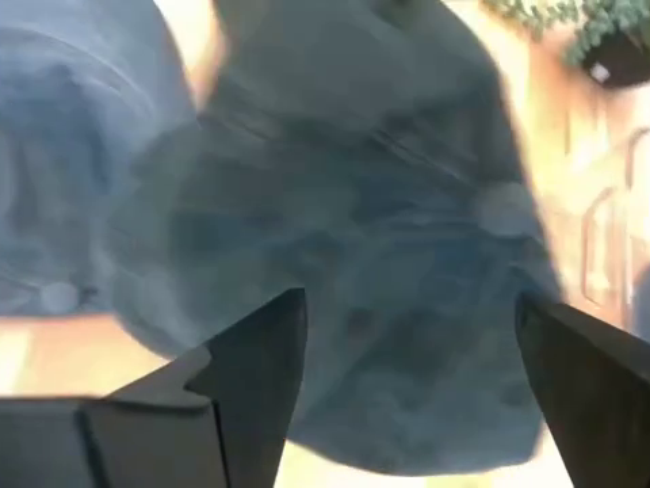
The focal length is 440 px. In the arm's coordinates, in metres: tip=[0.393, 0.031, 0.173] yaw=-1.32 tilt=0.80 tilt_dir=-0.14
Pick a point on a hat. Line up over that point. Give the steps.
Hat: at (15, 232)
Going straight down, the gripper lands at: (282, 372)
Error right in the picture ~ -0.140 m
Error up in the picture ~ 0.059 m
Picture right, in the arm's axes = (cos(yaw), sin(yaw)) = (cos(-1.32), sin(-1.32)) = (0.248, -0.969)
Picture up, in the arm's axes = (-sin(yaw), cos(yaw)) = (0.969, 0.248)
Move = error right * picture right + error up * picture up = -0.140 * (0.248, -0.969) + 0.059 * (0.969, 0.248) = (0.022, 0.150) m
New position = tip + move = (0.393, 0.031) + (0.022, 0.150) = (0.415, 0.181) m
Length of the move = sqrt(0.022**2 + 0.150**2) = 0.152 m
Lined up already (within 0.02 m)? 0.152 >= 0.02, so no
